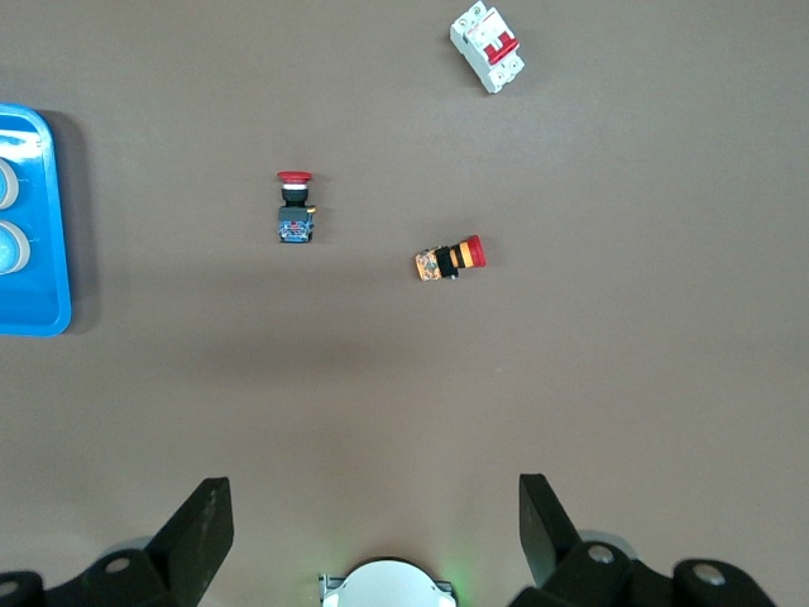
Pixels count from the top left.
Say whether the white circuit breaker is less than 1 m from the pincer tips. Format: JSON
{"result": true}
